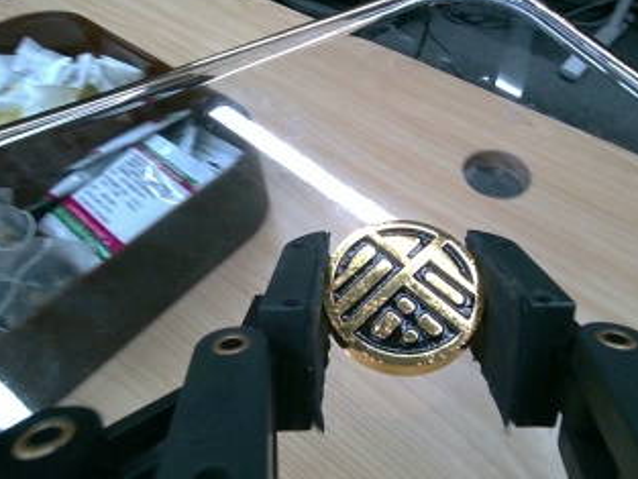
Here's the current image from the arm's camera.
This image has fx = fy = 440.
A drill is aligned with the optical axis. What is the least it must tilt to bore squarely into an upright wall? 54°
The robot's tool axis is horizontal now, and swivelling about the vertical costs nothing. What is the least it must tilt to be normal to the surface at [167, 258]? 0°
